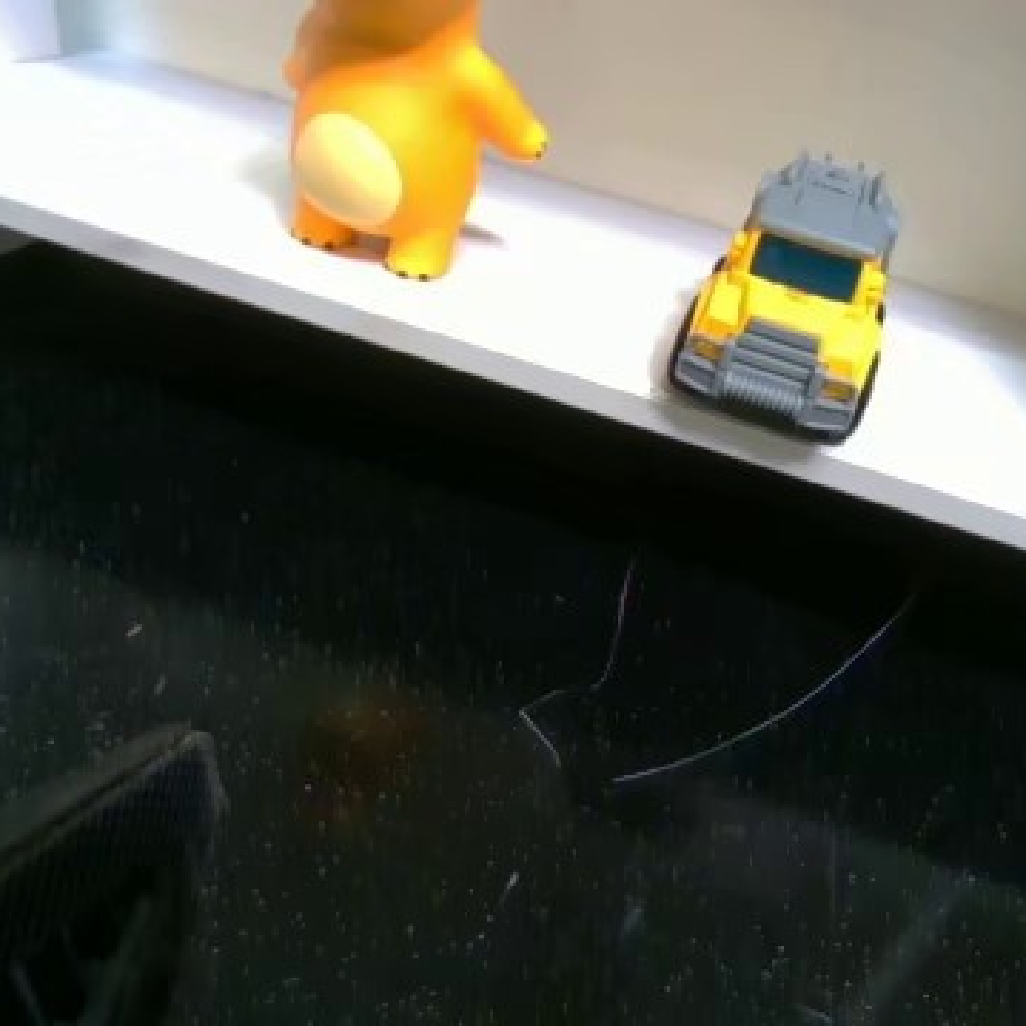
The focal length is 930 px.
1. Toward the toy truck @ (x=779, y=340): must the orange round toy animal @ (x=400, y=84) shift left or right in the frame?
Right
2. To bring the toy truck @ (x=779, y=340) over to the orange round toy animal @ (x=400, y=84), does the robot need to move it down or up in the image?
Up
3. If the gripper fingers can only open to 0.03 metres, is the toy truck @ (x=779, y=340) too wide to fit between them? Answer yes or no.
Yes
